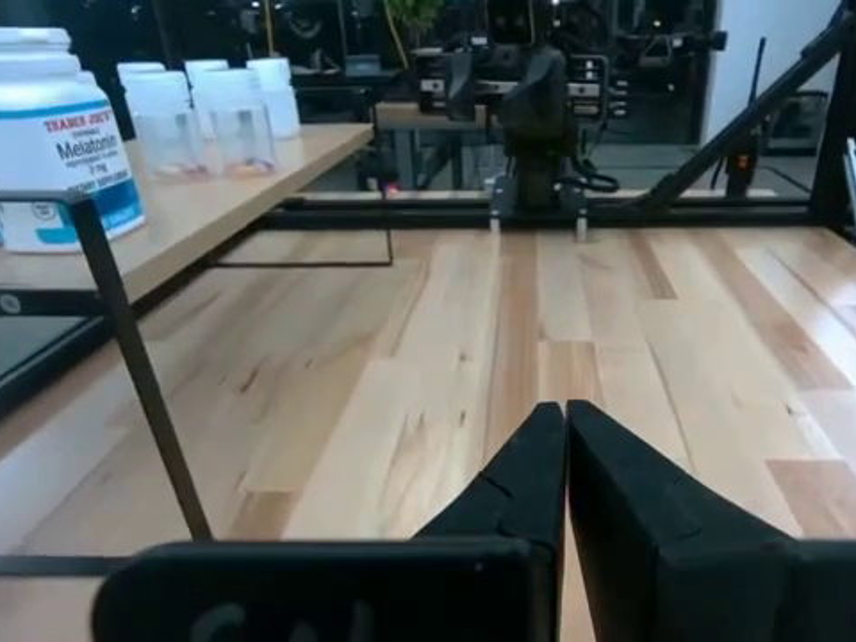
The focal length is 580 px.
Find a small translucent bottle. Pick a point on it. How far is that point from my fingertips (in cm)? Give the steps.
Where the fingertips would meet: at (562, 428), depth ~ 11.0 cm
Small translucent bottle: at (156, 90), depth ~ 34.3 cm
Forward = object depth - fingertip depth = 34.3 - 11.0 = 23.3 cm
Right of the fingertips ~ -22.2 cm
Down from the fingertips ~ -16.2 cm
Total distance = sqrt(forward**2 + right**2 + down**2) = sqrt(23.3**2 + (-22.2)**2 + (-16.2)**2) = 36.0 cm
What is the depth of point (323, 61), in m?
3.311
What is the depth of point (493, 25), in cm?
53.0
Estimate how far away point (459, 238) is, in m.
0.716
